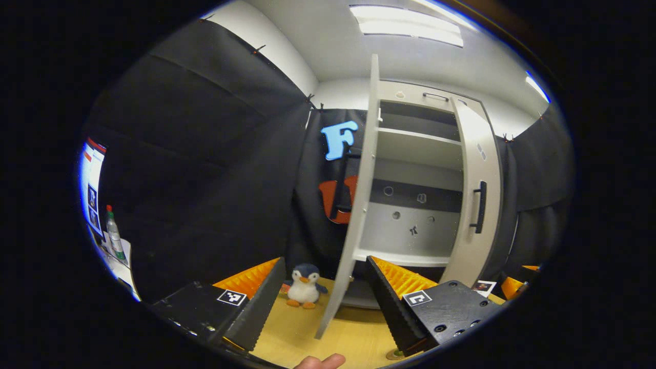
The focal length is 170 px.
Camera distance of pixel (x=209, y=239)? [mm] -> 545 millimetres
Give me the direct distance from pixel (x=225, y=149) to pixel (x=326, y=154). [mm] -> 786 millimetres
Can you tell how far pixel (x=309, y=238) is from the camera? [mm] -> 1100 millimetres
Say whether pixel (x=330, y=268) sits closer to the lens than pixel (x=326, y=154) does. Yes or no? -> yes
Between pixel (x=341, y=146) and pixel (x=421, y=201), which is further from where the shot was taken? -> pixel (x=341, y=146)
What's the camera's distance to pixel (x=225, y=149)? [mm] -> 585 millimetres
